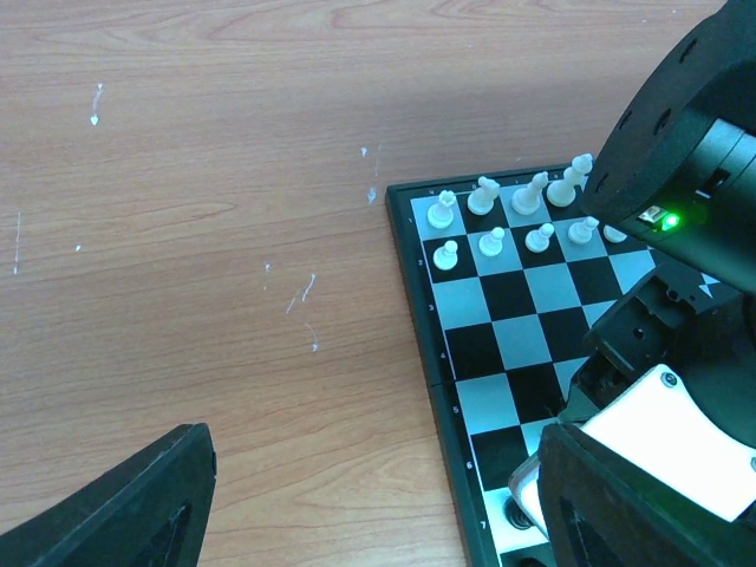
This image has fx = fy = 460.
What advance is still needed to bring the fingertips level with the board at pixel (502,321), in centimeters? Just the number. 18.7
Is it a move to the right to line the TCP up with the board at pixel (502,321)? Yes
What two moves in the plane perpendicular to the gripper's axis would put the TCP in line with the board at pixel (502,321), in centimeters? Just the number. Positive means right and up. 8.0, -7.4
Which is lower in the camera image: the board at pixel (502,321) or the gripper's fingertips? The gripper's fingertips
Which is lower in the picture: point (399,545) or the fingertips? Point (399,545)
